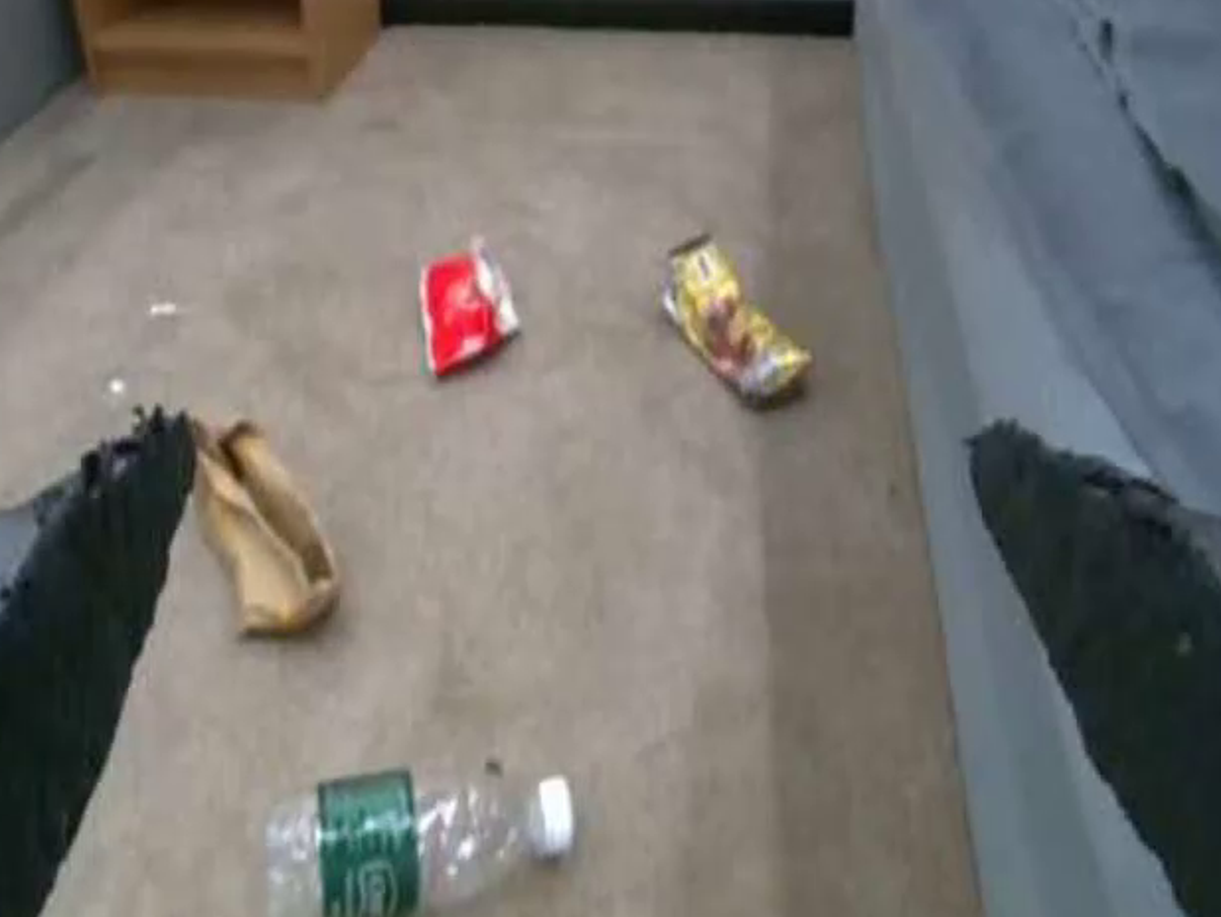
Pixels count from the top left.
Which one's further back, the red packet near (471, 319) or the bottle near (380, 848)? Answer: The red packet
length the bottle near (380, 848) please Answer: Approx. 17.7 centimetres
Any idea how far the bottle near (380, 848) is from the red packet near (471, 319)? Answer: Approx. 52.0 centimetres
